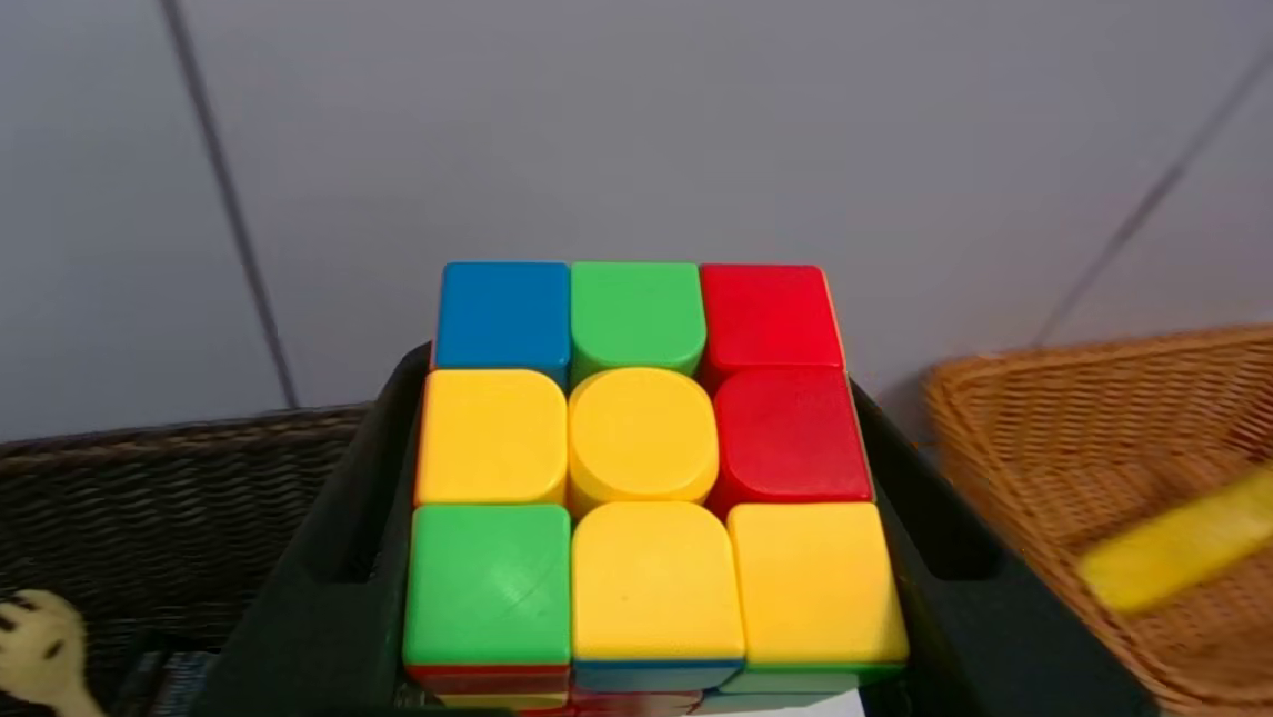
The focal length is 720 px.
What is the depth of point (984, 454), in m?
0.36
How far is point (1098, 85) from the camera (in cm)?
29.4
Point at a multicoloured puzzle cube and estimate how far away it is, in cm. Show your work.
Pixel: (653, 573)
Opposite edges: (416, 494), (873, 494)
Span in the image = 873 - 416 = 457 px
Real span ≈ 5.7 cm
Depth = focal length · real span / span in the image = 720 · 5.7 / 457 = 9.0 cm
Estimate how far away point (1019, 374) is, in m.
0.41
